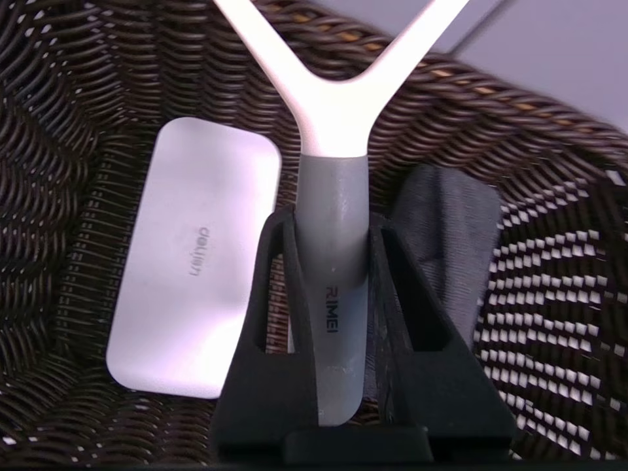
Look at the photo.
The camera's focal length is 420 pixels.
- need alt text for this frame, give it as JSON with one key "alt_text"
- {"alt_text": "A gripper holds a grey-handled tool with a white Y-shaped top above a woven basket containing a white rounded case and a dark grey folded item."}
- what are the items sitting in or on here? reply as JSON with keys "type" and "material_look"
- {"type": "basket", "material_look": "dark brown woven wicker"}
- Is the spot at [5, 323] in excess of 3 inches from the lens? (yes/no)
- Yes.
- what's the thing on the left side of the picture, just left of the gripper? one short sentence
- It's a white, flat rectangular case with rounded corners and small grey lettering on it.
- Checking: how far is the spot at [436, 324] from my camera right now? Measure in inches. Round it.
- 4 inches.
